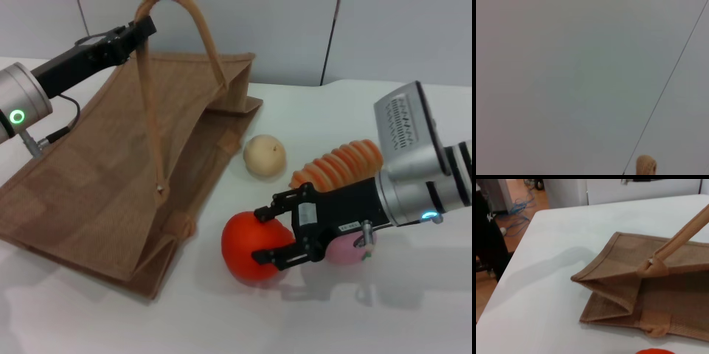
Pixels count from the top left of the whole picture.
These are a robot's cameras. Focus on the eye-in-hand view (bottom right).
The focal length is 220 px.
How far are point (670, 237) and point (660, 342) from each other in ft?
0.992

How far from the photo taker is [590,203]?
780mm

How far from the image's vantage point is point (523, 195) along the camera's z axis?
3305 mm

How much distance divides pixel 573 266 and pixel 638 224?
251mm

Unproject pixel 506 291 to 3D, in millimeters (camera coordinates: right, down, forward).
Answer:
(-159, 44, 398)

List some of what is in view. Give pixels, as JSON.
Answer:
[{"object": "orange", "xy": [655, 351]}]

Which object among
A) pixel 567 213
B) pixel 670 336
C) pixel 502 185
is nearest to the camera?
pixel 670 336

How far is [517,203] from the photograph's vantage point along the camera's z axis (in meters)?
3.040

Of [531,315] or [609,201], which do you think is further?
[609,201]

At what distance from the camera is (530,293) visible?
1.276 feet

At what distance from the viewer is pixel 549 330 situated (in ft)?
1.029

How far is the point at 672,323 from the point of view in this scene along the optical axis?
29.6 centimetres

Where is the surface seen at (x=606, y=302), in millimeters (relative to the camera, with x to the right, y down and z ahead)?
(17, 54, 336)

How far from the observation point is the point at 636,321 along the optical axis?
1.002ft

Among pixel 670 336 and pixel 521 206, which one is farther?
pixel 521 206

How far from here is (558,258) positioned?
18.94 inches

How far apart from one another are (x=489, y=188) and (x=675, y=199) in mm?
2452

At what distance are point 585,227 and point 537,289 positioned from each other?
271 mm
